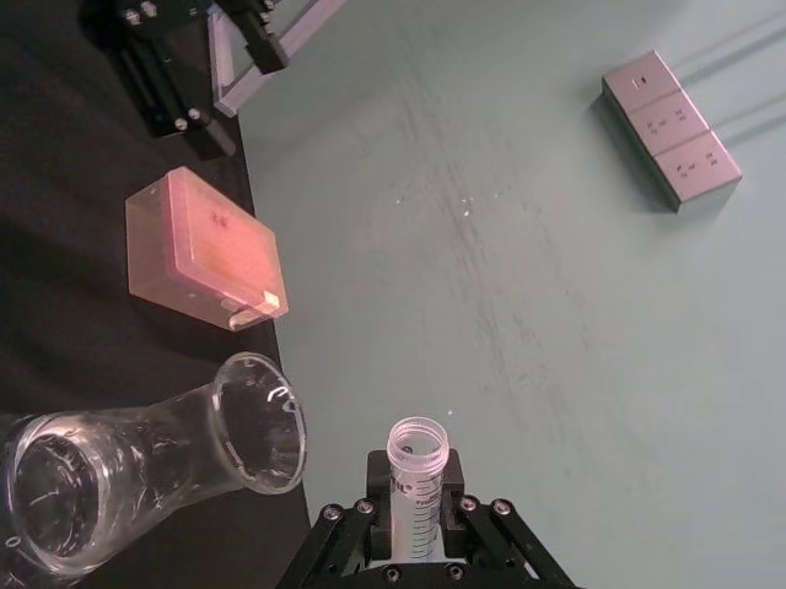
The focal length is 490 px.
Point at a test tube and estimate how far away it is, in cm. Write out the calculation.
Pixel: (419, 448)
Edges: (391, 489), (441, 489)
Apparent size = 441 − 391 = 50 px
True size ≈ 1.5 cm
Depth = focal length × true size ÷ apparent size = 490 × 1.5 ÷ 50 = 14.7 cm
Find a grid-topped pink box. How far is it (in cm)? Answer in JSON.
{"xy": [203, 258], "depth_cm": 32.1}
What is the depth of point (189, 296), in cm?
33.9
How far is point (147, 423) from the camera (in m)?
0.15
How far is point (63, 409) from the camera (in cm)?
25.0
